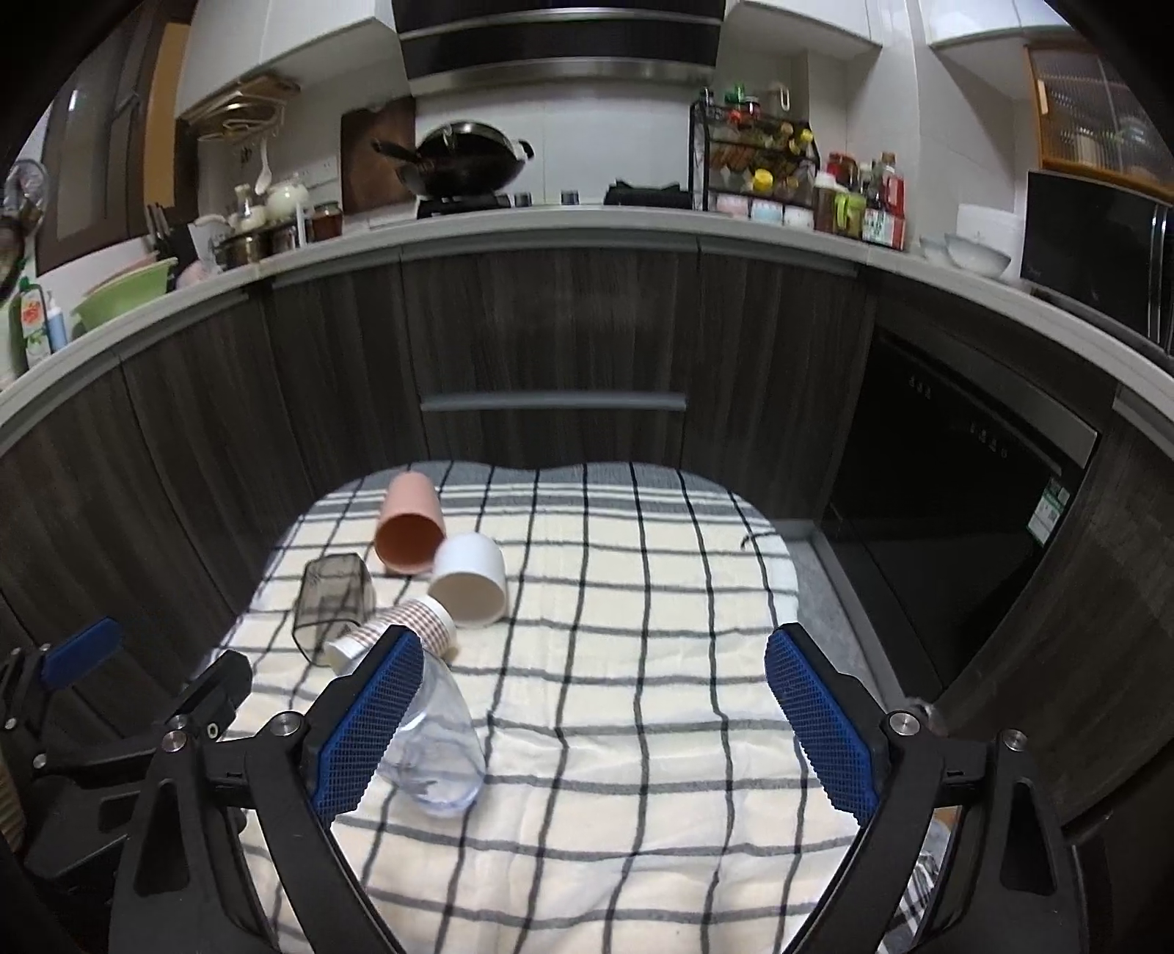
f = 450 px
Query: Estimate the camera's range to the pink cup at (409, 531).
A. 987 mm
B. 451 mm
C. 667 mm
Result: B
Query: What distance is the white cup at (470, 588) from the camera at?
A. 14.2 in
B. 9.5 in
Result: A
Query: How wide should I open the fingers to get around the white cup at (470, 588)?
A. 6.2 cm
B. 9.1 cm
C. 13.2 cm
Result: A
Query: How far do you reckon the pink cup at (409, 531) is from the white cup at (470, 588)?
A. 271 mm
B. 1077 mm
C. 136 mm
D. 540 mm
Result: C
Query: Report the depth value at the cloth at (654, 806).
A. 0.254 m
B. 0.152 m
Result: A
